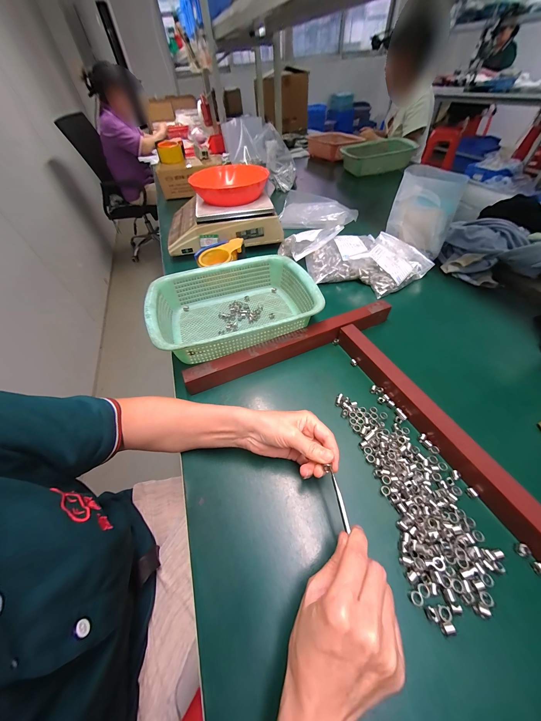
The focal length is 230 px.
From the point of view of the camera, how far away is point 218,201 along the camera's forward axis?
0.621 metres

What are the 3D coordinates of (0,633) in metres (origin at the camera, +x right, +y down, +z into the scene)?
(-0.144, 0.146, 0.125)

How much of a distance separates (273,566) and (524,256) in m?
0.732

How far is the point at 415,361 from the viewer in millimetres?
569

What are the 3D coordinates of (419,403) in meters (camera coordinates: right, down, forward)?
(0.203, 0.059, 0.318)

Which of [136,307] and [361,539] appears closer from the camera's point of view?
[361,539]

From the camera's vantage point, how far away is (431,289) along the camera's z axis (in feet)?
1.865

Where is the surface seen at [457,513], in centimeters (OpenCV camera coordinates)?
(21.0, 17.1, 26.1)

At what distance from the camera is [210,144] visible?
5.103ft

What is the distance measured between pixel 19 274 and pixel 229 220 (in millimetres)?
1956

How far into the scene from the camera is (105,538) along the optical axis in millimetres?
213

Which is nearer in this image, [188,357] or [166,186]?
[188,357]

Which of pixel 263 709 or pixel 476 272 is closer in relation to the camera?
pixel 263 709

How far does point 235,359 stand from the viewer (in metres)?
0.380

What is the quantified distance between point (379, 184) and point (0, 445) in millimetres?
1345

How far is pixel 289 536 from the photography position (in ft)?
0.857

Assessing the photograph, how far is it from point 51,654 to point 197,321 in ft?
1.427

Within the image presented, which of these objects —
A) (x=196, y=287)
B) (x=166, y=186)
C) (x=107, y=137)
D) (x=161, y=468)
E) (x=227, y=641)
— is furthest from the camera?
(x=107, y=137)

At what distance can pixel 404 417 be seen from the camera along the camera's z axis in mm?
336

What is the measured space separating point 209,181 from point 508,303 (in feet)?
2.724

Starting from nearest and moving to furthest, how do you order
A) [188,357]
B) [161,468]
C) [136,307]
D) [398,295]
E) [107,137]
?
[188,357], [398,295], [161,468], [107,137], [136,307]

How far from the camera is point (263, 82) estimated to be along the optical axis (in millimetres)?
1524

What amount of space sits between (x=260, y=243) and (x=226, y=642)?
75.5cm
